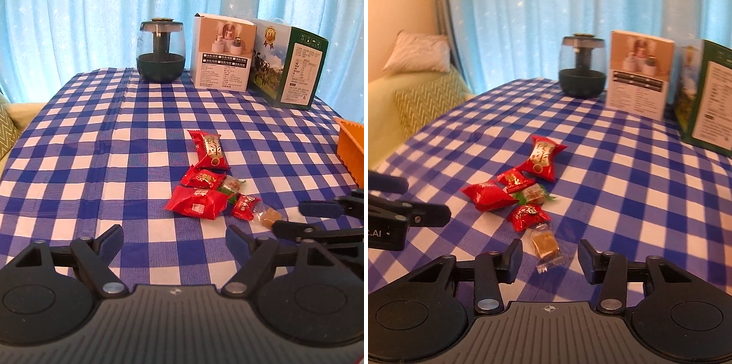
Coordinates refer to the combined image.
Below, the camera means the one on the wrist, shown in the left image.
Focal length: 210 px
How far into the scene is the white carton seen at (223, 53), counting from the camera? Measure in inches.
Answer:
approx. 16 inches
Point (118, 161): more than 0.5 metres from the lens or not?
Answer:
no
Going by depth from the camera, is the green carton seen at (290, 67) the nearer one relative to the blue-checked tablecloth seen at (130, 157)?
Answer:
no
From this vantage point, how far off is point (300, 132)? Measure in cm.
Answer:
approx. 37 centimetres
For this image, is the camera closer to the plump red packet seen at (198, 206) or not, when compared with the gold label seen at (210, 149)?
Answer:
yes
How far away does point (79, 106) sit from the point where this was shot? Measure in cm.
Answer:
approx. 38 centimetres
